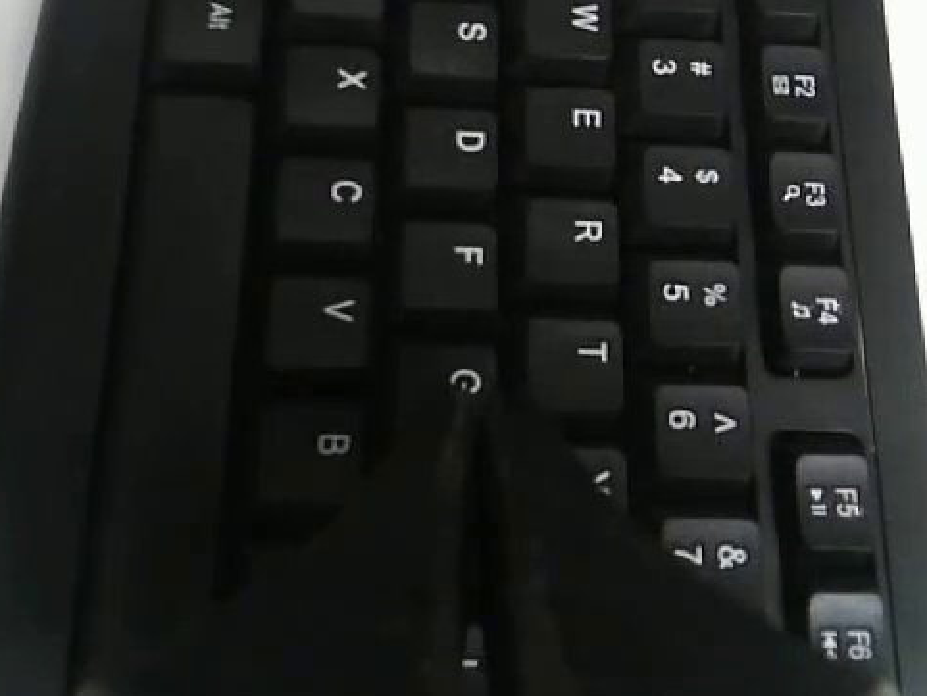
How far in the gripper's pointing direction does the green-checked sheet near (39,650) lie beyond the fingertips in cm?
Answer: I can't spot any green-checked sheet.
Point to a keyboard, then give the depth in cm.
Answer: (581,122), 15.3 centimetres
